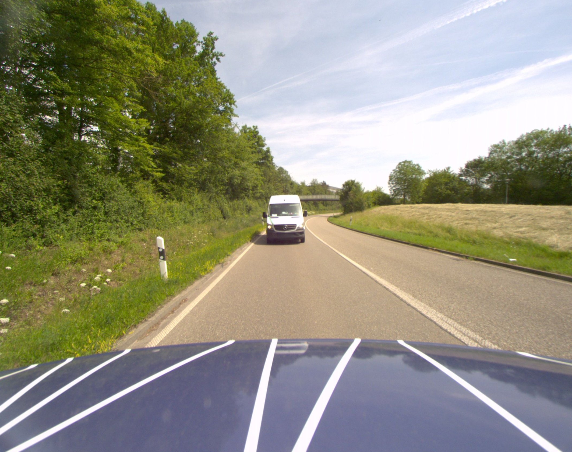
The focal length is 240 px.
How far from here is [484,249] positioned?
1016 cm

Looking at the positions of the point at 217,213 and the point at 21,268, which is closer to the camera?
the point at 21,268

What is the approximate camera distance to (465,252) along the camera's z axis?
8.75 metres

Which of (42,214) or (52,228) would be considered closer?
(42,214)

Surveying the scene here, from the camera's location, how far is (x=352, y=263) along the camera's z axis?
25.6 ft

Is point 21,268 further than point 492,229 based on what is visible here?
No

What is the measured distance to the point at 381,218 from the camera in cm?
2572

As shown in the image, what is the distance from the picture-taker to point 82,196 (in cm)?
713

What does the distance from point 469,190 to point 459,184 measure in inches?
128

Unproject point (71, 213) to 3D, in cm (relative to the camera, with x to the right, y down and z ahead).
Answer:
(-619, -38, 674)

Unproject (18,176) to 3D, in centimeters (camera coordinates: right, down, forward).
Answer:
(-621, -114, 533)

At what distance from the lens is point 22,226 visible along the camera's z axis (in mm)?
5388

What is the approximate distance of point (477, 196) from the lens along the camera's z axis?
163 feet

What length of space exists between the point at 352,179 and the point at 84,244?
61009 mm

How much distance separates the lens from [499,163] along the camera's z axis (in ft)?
131

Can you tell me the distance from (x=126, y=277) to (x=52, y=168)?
3.62 m

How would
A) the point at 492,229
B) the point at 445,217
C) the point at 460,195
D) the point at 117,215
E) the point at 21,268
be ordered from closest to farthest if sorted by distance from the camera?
the point at 21,268 → the point at 117,215 → the point at 492,229 → the point at 445,217 → the point at 460,195

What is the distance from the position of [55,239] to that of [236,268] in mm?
4771

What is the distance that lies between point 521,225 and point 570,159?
1316 inches

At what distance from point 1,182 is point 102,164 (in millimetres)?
3720

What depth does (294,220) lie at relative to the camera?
12.8 m

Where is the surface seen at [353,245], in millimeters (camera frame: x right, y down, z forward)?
(3251, 906, 12136)

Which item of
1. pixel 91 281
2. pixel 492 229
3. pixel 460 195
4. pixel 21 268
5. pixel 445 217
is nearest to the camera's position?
pixel 21 268
